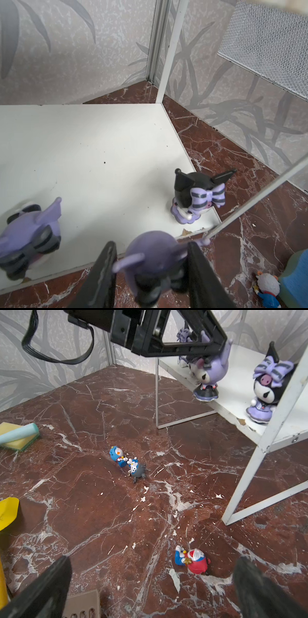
- How far forward must the end effector still travel before its fingertips come level with the blue-headed figurine at (118, 455)? Reply in plain English.
- Around 28.8 cm to go.
- How far forward must the end effector still travel before its fingertips come level with the purple-headed figurine at (210, 372)? Reply in plain English.
- Around 14.5 cm to go.
- How far forward must the end effector still travel before its fingertips come level with the grey-headed figurine at (136, 469)? Reply in plain English.
- Around 24.3 cm to go.
- How far forward must the end effector still travel before its fingertips come level with the red-headed figurine at (194, 560)? Reply in plain English.
- Around 9.0 cm to go.
- What's the sideways correction so the jaws line up with the blue-headed figurine at (118, 455)? Reply in plain English.
- Probably 6.5 cm left.
- Looking at the image, how far left or right of the fingertips is the red-headed figurine at (194, 560)? Reply in plain English.
- 6.1 cm right, roughly.
- by how far is the purple-headed figurine at (210, 372) above or below the gripper axis in the wrist cam image
Reply in plain English.
- A correction of 8.7 cm up.
